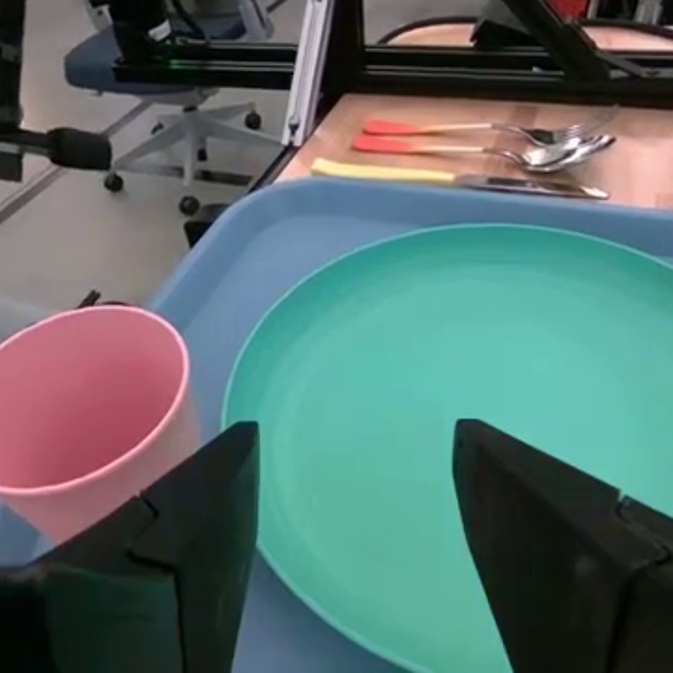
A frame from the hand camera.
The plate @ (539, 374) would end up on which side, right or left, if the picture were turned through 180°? Left.
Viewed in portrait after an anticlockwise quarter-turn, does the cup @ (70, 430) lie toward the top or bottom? Bottom.
